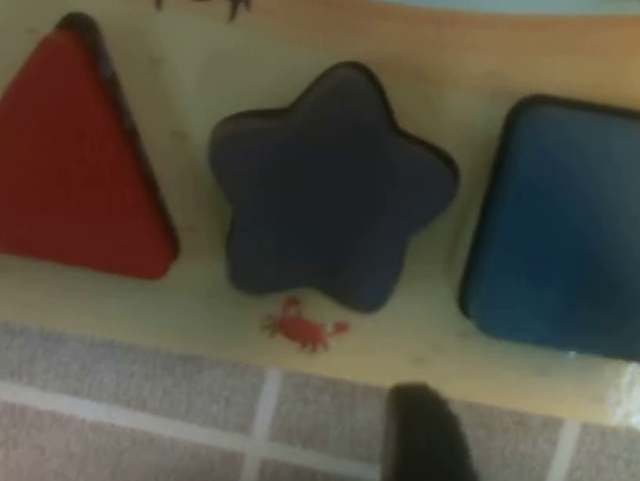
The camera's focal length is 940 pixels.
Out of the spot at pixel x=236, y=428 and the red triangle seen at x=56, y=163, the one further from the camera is the spot at pixel x=236, y=428.
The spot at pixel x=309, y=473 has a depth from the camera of 15.4 centimetres.
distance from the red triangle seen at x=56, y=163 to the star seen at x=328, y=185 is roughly 3.8 centimetres
